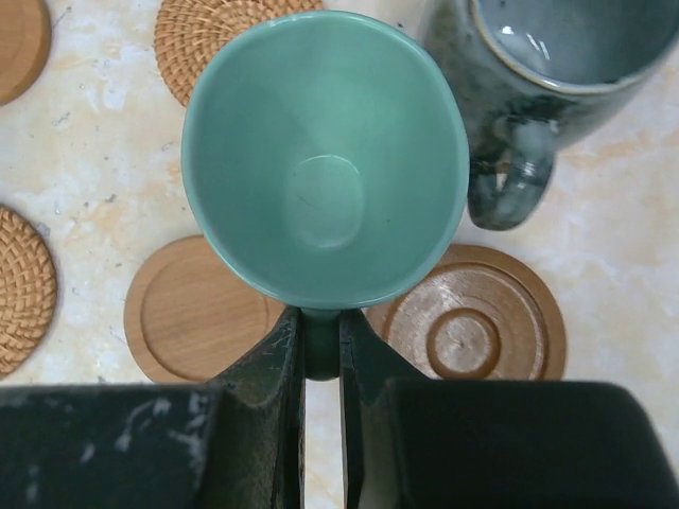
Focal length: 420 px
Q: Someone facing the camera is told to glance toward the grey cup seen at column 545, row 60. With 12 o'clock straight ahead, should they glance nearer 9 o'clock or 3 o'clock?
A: 9 o'clock
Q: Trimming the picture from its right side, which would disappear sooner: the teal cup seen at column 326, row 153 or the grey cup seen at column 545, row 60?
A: the grey cup
